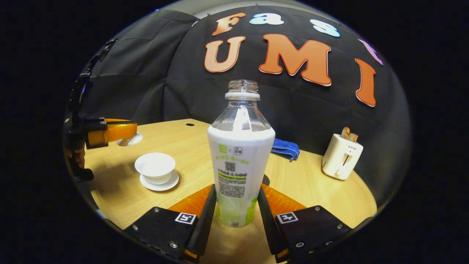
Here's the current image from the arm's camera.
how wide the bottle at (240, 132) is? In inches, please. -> I'd estimate 1.9in.
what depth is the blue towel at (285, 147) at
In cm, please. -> That's 40.6cm.
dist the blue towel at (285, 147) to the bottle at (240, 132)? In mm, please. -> Around 380mm.
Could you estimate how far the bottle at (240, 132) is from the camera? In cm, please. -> The depth is 8.0cm.
